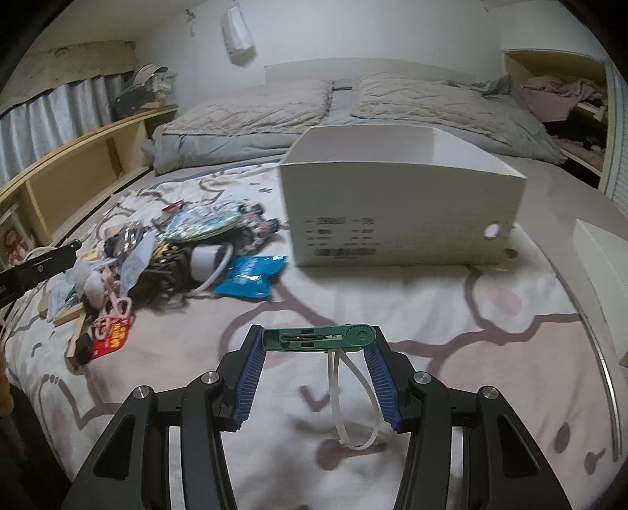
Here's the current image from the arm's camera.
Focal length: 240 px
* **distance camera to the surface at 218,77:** 0.925 m
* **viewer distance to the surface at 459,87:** 0.762 m
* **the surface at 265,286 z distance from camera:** 0.228 m
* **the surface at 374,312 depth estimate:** 0.205 m
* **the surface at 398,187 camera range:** 0.198 m
